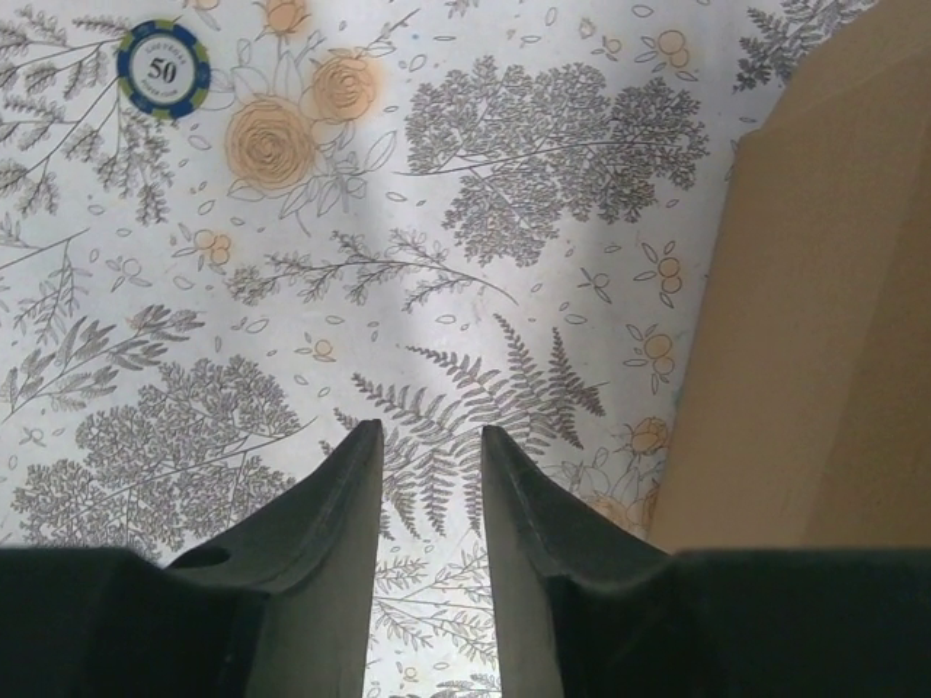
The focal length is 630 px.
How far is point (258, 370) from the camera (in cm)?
29.6
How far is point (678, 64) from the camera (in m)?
0.268
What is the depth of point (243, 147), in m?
0.275
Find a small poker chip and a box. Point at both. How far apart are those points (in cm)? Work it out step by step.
Small poker chip: at (165, 57), depth ≈ 26.5 cm
Box: at (879, 298), depth ≈ 13.8 cm
Gap across the image ≈ 24.5 cm
Depth gap = 26.5 - 13.8 = 12.7 cm
Distance = √(gap across the image² + depth gap²) = √(24.5² + 12.7²) = 27.6 cm
